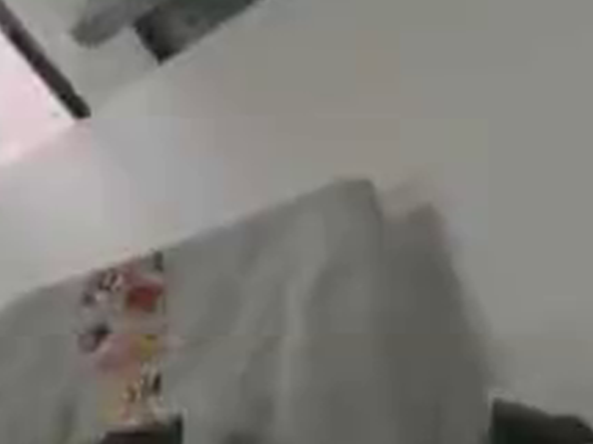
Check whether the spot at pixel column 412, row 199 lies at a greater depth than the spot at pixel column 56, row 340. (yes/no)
no
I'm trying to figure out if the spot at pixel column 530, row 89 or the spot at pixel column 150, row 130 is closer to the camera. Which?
the spot at pixel column 530, row 89
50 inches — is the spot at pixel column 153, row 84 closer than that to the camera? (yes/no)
yes
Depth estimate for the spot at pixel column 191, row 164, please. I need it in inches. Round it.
18 inches
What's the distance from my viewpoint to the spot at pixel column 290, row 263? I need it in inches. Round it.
13 inches
